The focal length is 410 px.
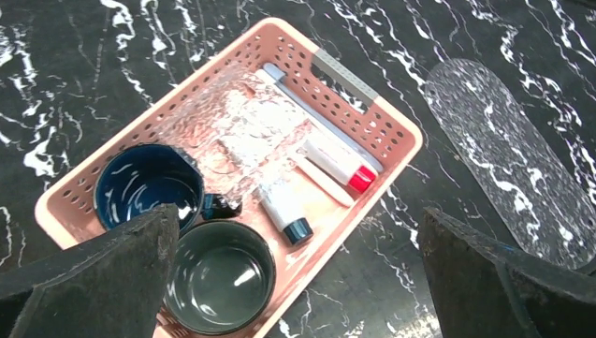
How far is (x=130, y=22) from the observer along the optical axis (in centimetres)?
50.0

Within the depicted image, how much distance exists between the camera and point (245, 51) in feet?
1.404

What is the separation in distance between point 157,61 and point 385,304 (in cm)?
37.9

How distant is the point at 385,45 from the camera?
0.538m

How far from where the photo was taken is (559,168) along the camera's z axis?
1.644 feet

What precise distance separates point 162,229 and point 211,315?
27.4cm

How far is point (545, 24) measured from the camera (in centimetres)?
59.2

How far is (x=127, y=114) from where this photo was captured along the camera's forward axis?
0.455m

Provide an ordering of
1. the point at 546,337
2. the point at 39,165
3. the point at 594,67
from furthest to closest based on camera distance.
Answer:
the point at 594,67 → the point at 39,165 → the point at 546,337

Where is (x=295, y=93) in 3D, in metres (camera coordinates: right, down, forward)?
(-0.003, -0.091, 0.489)

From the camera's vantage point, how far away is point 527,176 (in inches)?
19.33

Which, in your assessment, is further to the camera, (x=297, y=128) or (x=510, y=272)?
(x=297, y=128)

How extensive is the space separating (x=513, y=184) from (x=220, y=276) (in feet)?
1.176

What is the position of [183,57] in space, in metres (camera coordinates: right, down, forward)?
(-0.139, -0.135, 0.492)

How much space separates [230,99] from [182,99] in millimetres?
51

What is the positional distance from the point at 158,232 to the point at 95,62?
0.420 m

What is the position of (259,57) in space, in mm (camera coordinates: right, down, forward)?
(-44, -127, 462)

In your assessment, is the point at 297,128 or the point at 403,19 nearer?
the point at 297,128

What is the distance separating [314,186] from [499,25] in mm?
379

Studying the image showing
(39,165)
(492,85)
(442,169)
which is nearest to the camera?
(39,165)

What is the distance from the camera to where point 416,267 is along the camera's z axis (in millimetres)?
432

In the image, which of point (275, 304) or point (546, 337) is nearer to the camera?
point (546, 337)

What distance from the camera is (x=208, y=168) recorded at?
0.422 meters
